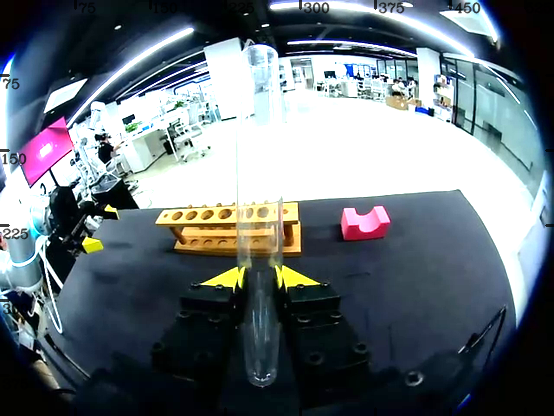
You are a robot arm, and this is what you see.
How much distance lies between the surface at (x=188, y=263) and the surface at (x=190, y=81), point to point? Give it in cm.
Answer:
647.8 centimetres
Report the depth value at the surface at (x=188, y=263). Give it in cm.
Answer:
30.2 centimetres
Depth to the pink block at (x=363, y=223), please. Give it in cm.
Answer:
27.9 centimetres
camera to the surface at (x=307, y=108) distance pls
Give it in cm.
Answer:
412.5 centimetres
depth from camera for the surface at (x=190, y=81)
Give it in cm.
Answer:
471.9 centimetres
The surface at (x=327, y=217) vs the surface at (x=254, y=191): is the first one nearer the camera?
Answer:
No
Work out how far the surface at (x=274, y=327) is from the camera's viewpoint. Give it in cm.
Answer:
8.1 centimetres
